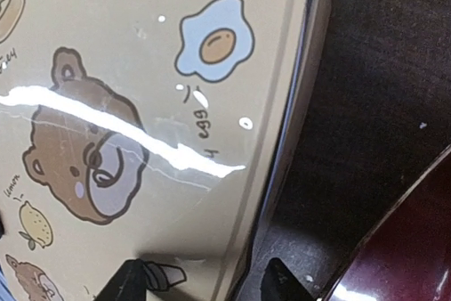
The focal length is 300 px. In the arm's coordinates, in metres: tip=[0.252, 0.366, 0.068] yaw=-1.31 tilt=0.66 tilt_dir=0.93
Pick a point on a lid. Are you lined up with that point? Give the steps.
Lid: at (128, 98)
Where the gripper would land if lowered straight down: (202, 273)
Offset right in the picture ≈ -0.010 m
Offset up in the picture ≈ 0.057 m
Picture right, in the arm's axes = (cos(yaw), sin(yaw)) = (cos(-1.31), sin(-1.31)) = (0.258, -0.966)
Picture up, in the arm's axes = (-sin(yaw), cos(yaw)) = (0.966, 0.258)
Move = offset right * picture right + offset up * picture up = -0.010 * (0.258, -0.966) + 0.057 * (0.966, 0.258) = (0.052, 0.024) m
Goal = tip + move = (0.252, 0.366) + (0.052, 0.024) = (0.304, 0.390) m
Distance to move = sqrt(0.052^2 + 0.024^2) = 0.057 m
Lined up (within 0.02 m)? 0.057 >= 0.02, so no
